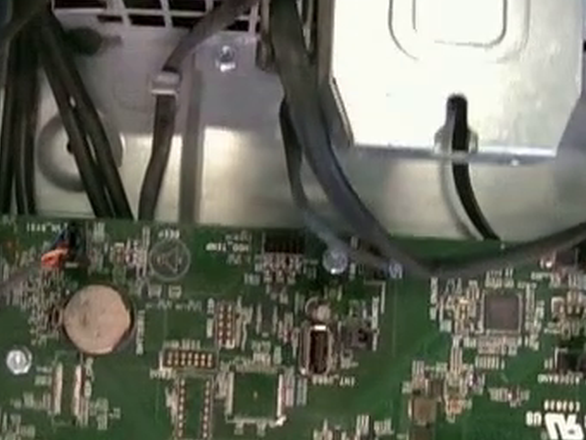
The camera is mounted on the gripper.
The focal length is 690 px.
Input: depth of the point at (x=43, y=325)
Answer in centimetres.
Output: 20.0 cm.
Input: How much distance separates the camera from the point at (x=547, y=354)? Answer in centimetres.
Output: 21.6 cm.
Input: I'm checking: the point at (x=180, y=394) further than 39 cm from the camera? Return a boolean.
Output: False
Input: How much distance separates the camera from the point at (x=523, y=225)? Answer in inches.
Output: 9.2 in.
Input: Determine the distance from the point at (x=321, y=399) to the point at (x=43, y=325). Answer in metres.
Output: 0.087 m.
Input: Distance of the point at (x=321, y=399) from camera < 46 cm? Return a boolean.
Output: True
